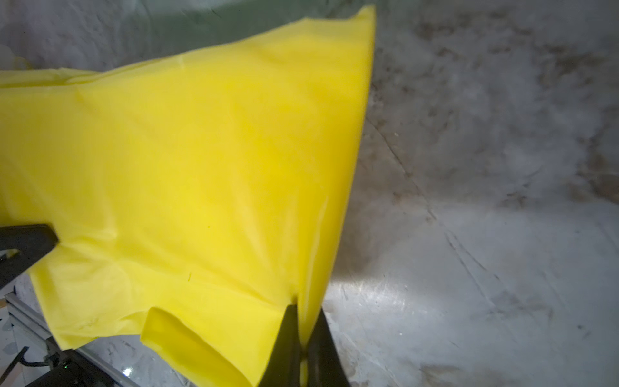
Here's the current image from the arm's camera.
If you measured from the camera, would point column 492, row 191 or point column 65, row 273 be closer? Point column 492, row 191.
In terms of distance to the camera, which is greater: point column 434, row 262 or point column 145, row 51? Point column 145, row 51.
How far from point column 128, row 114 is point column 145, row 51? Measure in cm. 14.5 cm.
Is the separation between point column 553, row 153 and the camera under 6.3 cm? No.
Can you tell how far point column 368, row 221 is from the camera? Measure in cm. 15.8 cm.
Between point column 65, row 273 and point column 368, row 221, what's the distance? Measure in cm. 22.0 cm.
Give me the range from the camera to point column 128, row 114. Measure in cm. 12.5 cm.
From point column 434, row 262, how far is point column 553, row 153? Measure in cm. 8.3 cm.
